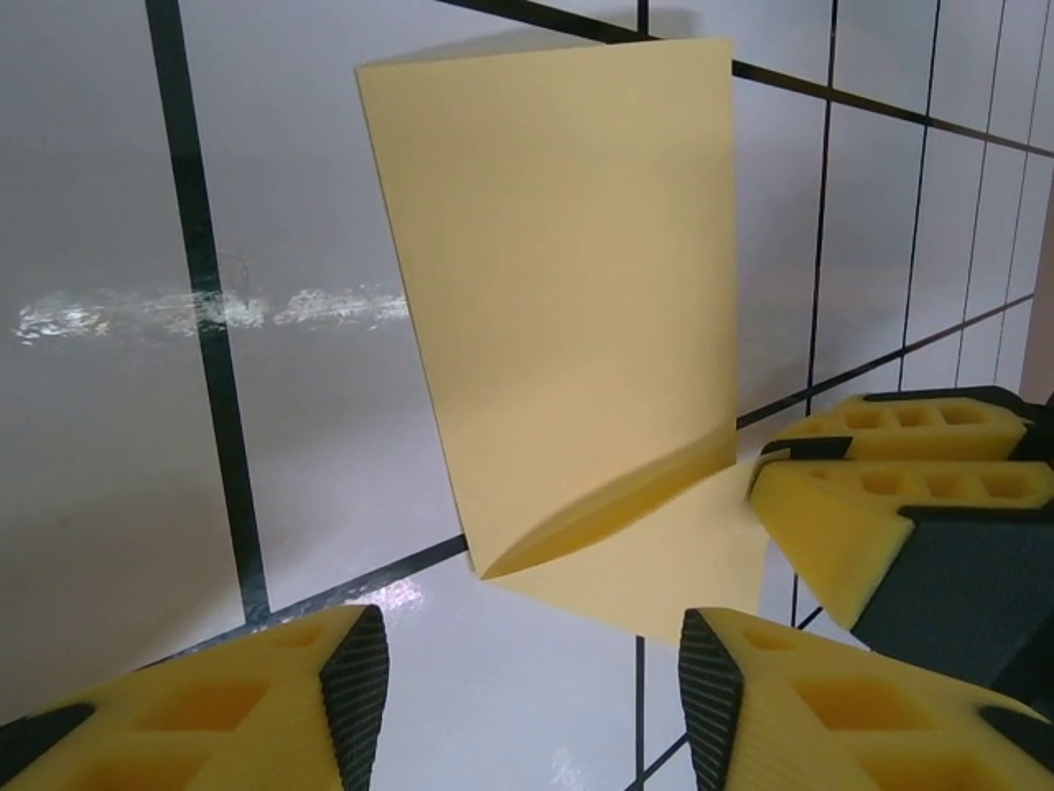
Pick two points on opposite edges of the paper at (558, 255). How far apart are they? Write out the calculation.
Physical span: about 12.6 cm
Edges: (544, 53), (584, 612)
Apparent span = sqrt((584 - 544)^2 + (612 - 53)^2) = 560 px
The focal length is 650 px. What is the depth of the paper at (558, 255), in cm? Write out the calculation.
Distance from the camera = focal length * physical span / apparent span = 650 * 12.6 / 560 = 14.6 cm
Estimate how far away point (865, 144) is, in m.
0.236
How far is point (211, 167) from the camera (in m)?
0.089
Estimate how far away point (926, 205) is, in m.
0.291
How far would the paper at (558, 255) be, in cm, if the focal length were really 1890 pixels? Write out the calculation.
Distance from the camera = focal length * physical span / apparent span = 1890 * 12.6 / 560 = 42.5 cm
